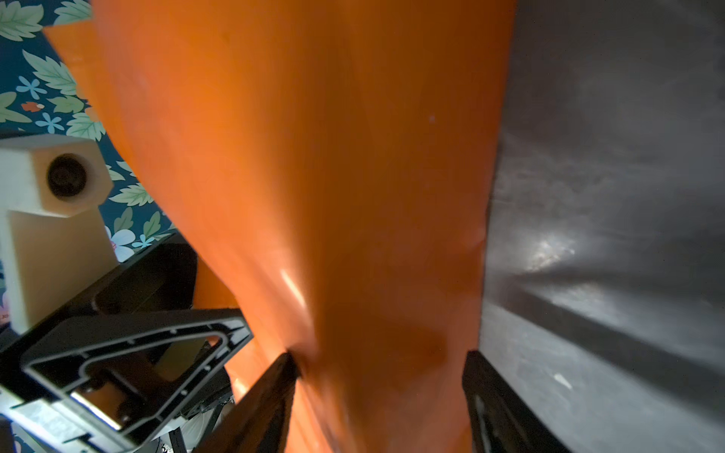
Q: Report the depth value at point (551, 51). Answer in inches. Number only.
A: 2.7
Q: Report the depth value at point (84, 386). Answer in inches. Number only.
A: 4.5
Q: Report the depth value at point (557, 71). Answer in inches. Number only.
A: 2.7
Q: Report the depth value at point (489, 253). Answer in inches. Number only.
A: 4.1
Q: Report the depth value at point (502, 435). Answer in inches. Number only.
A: 3.0
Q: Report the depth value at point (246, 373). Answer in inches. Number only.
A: 6.2
